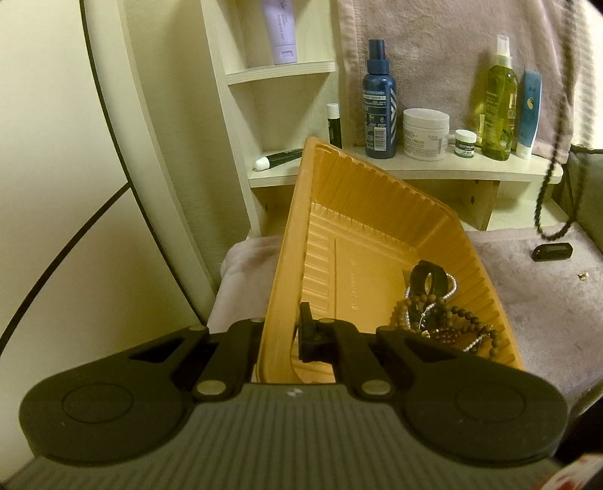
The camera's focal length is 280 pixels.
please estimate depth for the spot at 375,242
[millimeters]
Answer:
296 millimetres
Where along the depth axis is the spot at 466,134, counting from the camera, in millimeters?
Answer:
297 millimetres
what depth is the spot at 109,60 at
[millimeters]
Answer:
267 millimetres
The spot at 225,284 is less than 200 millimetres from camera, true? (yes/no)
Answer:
No
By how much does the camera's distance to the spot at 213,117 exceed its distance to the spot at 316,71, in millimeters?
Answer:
113 millimetres
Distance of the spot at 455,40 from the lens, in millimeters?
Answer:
247 millimetres
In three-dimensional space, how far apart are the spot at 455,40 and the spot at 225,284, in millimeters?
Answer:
424 millimetres
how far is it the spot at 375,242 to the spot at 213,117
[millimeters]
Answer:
271 millimetres
